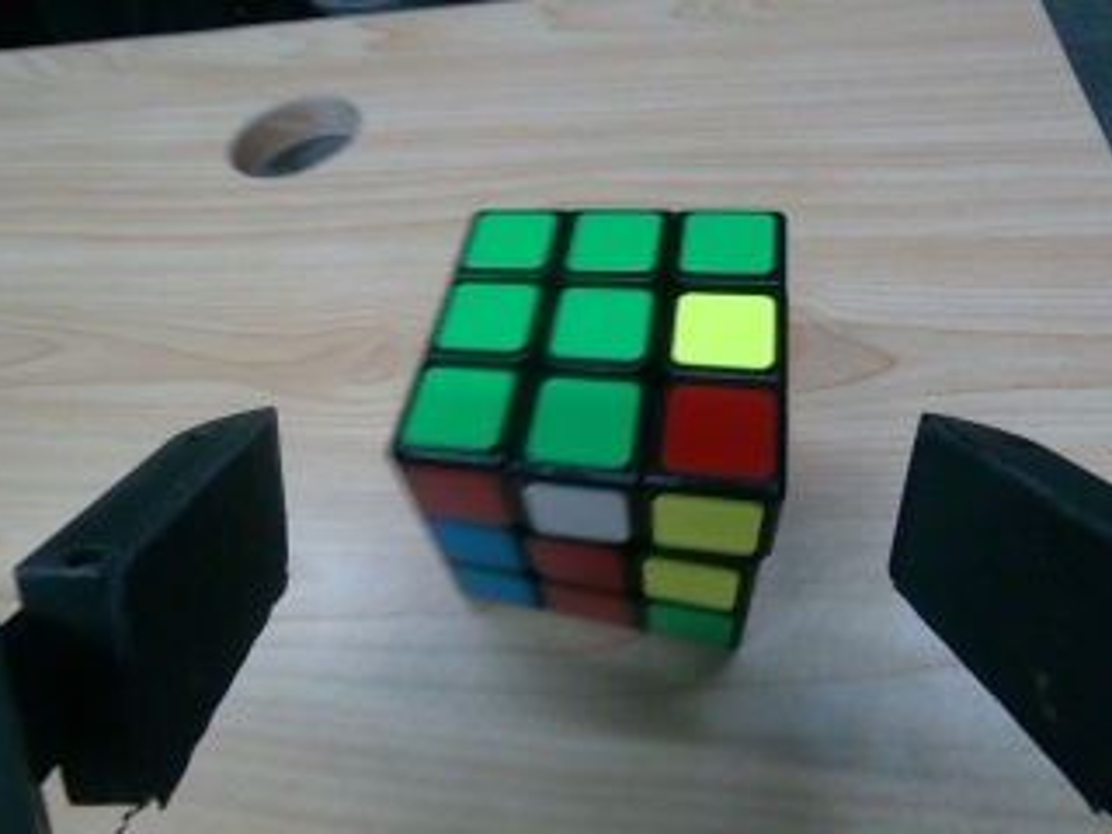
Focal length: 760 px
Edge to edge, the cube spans 54 mm.
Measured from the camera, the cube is 106 mm away.
